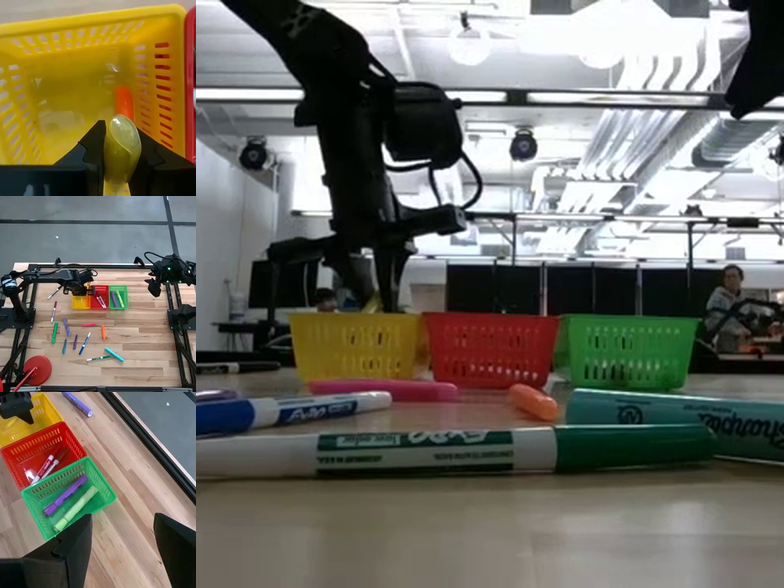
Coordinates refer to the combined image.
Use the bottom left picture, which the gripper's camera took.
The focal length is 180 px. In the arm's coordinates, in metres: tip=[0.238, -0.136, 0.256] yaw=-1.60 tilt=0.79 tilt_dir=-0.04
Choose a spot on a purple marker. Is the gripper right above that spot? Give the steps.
Purple marker: at (64, 495)
Going straight down, the gripper lands at: (112, 555)
Gap right in the picture ≈ -0.101 m
Gap up in the picture ≈ 0.117 m
Picture right, in the arm's axes = (cos(yaw), sin(yaw)) = (cos(-1.60), sin(-1.60)) = (-0.029, -1.000)
Picture up, in the arm's axes = (-sin(yaw), cos(yaw)) = (1.000, -0.029)
Move = gap right · picture right + gap up · picture up = -0.101 · (-0.029, -1.000) + 0.117 · (1.000, -0.029) = (0.120, 0.098) m
New position = tip + move = (0.238, -0.136) + (0.120, 0.098) = (0.358, -0.038) m
Length of the move = √(0.120² + 0.098²) = 0.155 m
Lined up (within 0.02 m)? 0.155 ≥ 0.02, so no
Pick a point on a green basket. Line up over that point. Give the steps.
Green basket: at (93, 495)
Going straight down, the gripper lands at: (112, 555)
Gap right in the picture ≈ -0.041 m
Gap up in the picture ≈ 0.125 m
Picture right, in the arm's axes = (cos(yaw), sin(yaw)) = (cos(-1.60), sin(-1.60)) = (-0.029, -1.000)
Picture up, in the arm's axes = (-sin(yaw), cos(yaw)) = (1.000, -0.029)
Move = gap right · picture right + gap up · picture up = -0.041 · (-0.029, -1.000) + 0.125 · (1.000, -0.029) = (0.126, 0.037) m
New position = tip + move = (0.238, -0.136) + (0.126, 0.037) = (0.364, -0.099) m
Length of the move = √(0.126² + 0.037²) = 0.131 m
Lined up to begin with (within 0.02 m)? 0.131 ≥ 0.02, so no
